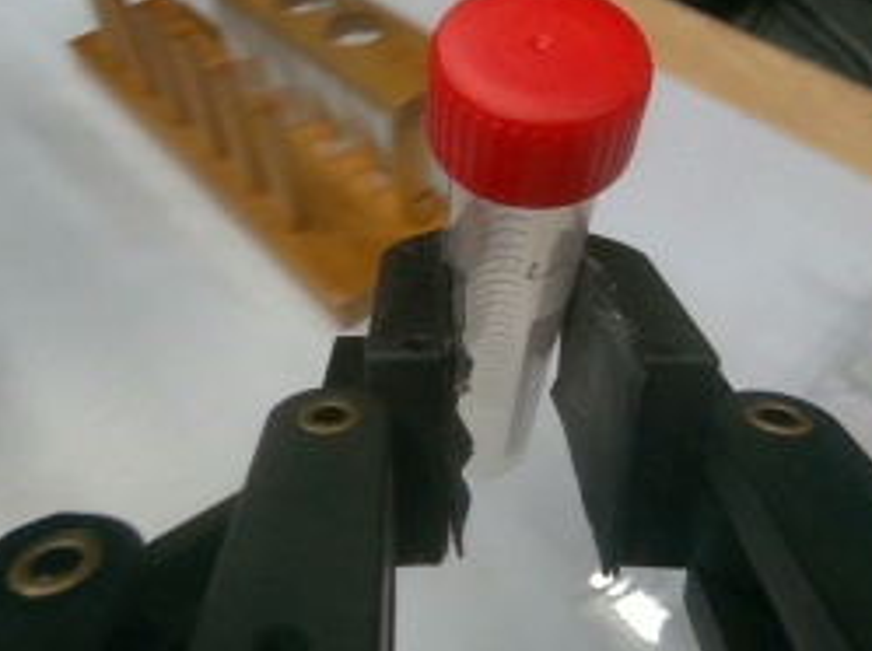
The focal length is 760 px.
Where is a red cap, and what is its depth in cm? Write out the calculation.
Pixel: (541, 57)
Endpoints: (428, 92), (646, 92)
Size in the image = 646 - 428 = 218 px
Real size ≈ 1.7 cm
Depth = focal length × real size / size in the image = 760 × 1.7 / 218 = 5.9 cm
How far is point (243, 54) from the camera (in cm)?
33.5
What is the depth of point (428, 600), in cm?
21.5
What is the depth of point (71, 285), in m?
0.299
